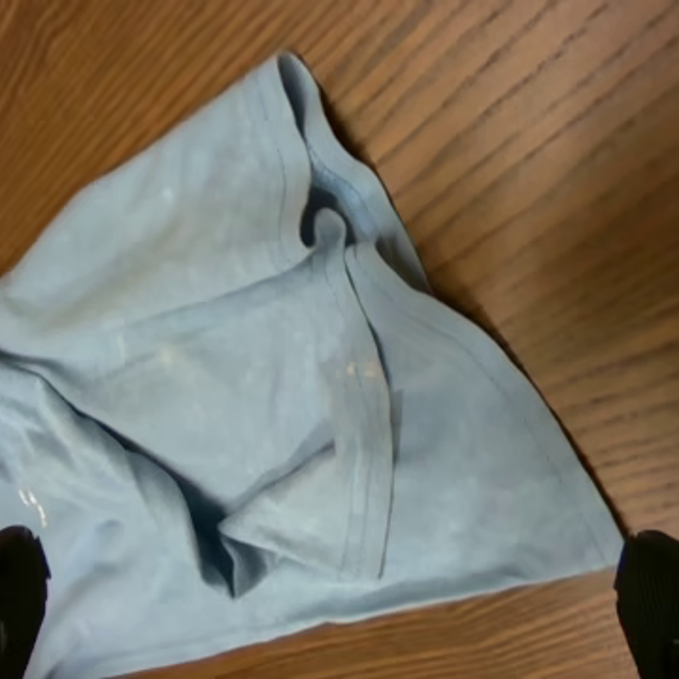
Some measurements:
Q1. left or right of the gripper, the blue cloth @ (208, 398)?
A1. left

Q2. Tell me how far into the scene the blue cloth sits, measured from the camera. Answer in cm.
A2. 24.6 centimetres

